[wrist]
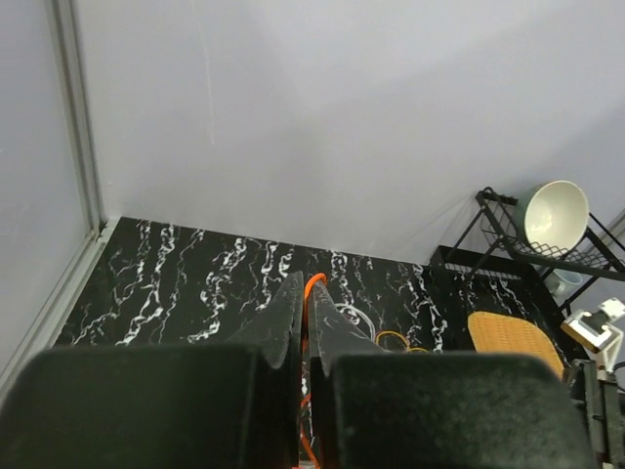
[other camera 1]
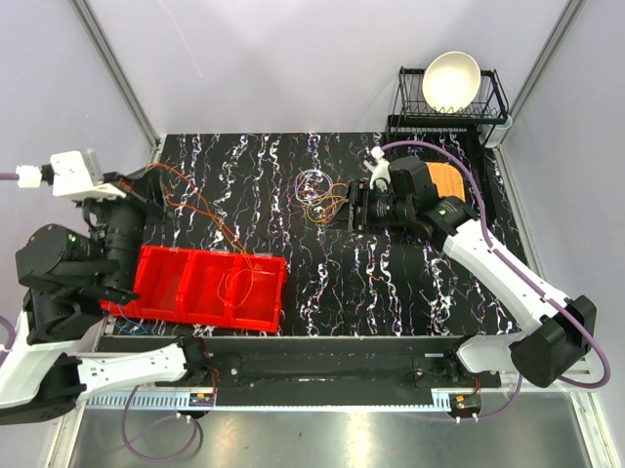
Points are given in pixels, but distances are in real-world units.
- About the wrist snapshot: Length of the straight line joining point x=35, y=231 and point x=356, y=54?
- roughly 60.9 cm
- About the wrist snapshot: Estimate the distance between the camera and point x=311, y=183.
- It's about 81.3 cm away.
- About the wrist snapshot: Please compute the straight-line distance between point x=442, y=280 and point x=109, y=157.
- Roughly 77.5 cm in a straight line.
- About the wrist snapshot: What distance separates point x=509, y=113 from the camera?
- 71.7 cm or so.
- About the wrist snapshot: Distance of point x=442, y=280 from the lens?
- The depth is 90.6 cm.
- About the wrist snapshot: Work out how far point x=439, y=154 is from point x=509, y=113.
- Estimated: 14.5 cm.
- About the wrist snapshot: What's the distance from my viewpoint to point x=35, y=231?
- I'd say 62.3 cm.
